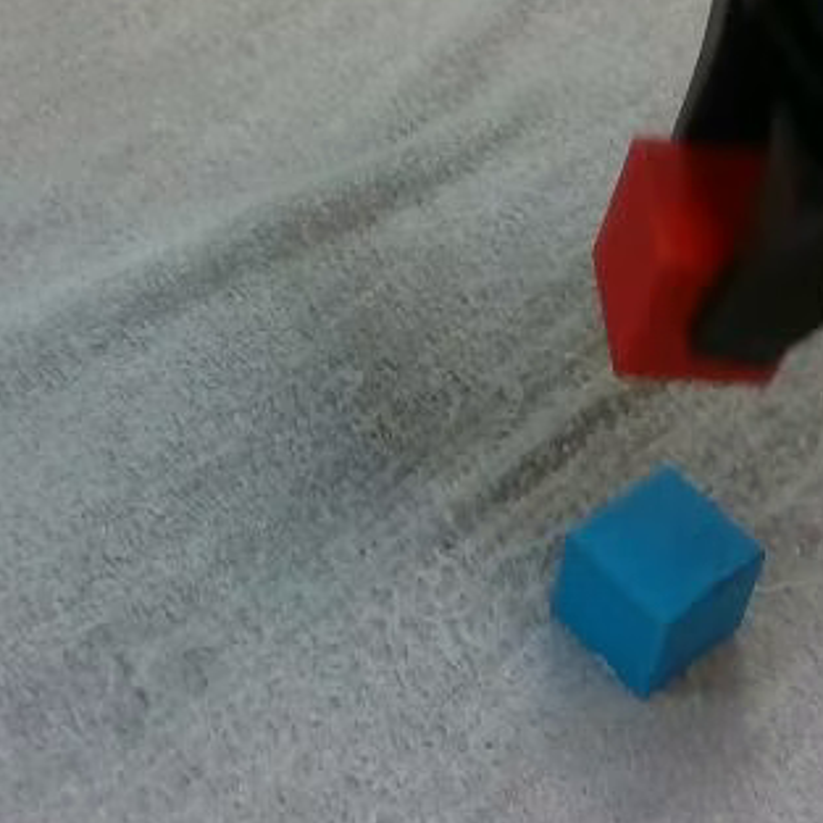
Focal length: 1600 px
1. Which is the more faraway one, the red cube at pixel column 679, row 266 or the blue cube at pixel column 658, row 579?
The blue cube.
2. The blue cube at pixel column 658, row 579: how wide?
About 5.8 centimeters.
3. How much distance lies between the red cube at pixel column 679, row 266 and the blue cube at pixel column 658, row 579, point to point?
About 11.8 centimeters.
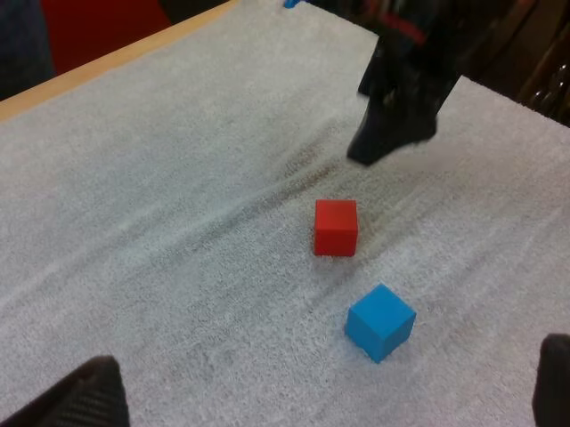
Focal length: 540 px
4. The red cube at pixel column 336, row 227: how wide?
About 4.2 centimeters.
